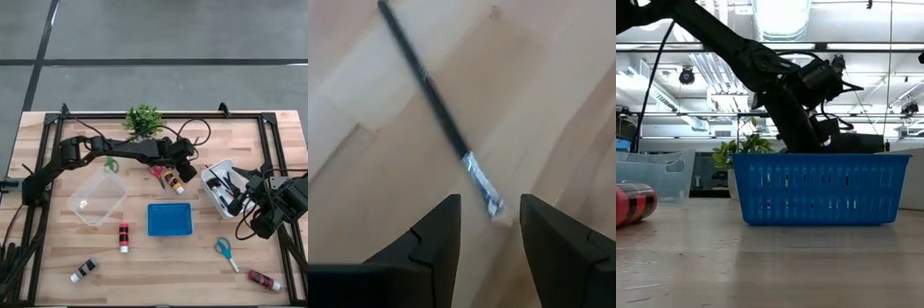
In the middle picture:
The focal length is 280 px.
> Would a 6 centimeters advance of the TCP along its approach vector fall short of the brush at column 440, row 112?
No.
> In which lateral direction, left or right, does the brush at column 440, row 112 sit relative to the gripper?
The brush at column 440, row 112? left.
